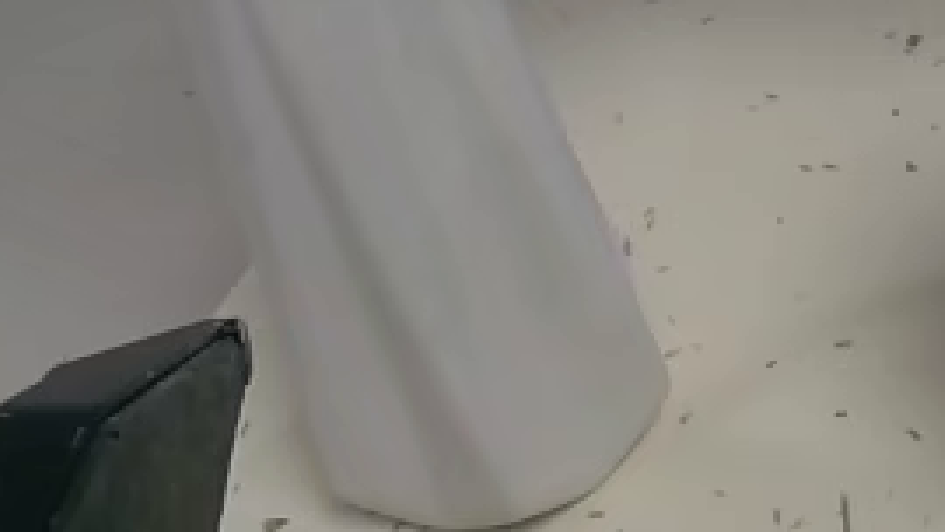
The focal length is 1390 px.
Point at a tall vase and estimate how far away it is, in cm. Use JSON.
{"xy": [477, 372], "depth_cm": 22.4}
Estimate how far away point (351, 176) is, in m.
0.20
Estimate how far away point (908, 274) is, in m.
0.26
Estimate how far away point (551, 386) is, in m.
0.23
